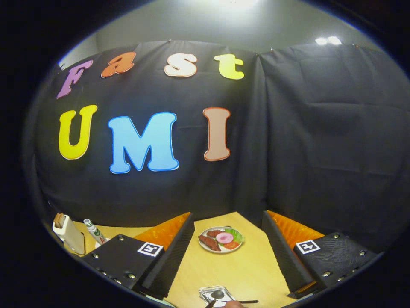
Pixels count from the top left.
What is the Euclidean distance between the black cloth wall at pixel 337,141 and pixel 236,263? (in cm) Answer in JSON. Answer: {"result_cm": 83.7}
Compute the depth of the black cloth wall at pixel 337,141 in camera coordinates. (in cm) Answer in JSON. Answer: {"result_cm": 49.2}
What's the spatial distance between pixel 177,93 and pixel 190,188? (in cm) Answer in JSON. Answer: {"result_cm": 59.0}
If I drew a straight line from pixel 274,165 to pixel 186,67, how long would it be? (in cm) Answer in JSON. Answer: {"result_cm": 92.5}
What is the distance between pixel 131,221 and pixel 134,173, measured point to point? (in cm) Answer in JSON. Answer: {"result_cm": 32.9}
